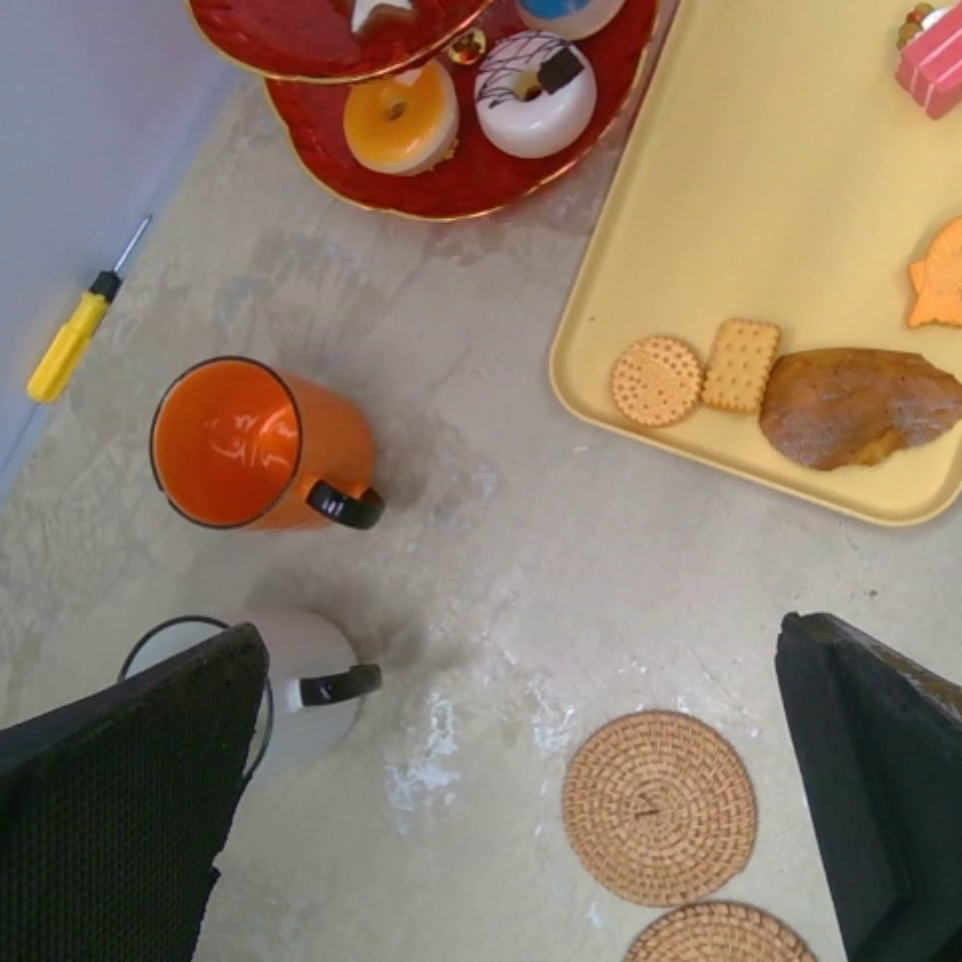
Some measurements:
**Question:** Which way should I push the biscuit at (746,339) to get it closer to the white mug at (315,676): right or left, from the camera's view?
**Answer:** Left.

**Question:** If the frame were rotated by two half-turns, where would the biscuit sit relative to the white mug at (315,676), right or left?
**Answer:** Right.

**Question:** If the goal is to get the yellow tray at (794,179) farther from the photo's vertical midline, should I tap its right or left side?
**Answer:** Left.

